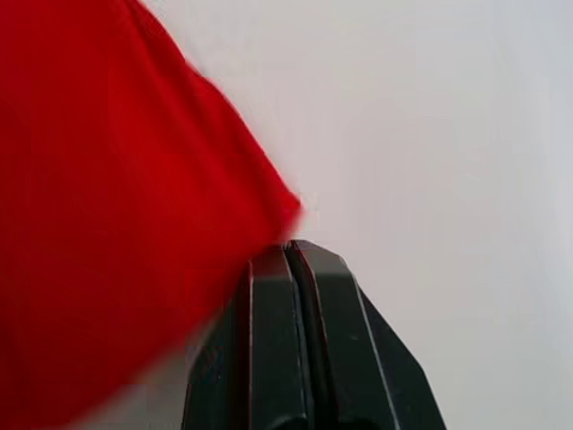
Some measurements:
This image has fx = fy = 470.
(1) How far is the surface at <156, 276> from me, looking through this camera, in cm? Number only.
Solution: 8.6
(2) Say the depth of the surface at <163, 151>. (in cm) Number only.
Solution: 9.4
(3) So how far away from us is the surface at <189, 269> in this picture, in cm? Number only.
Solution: 8.8
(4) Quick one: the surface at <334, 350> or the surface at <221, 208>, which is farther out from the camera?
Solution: surface at <221, 208>
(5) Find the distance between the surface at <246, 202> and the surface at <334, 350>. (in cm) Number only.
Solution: 4.4
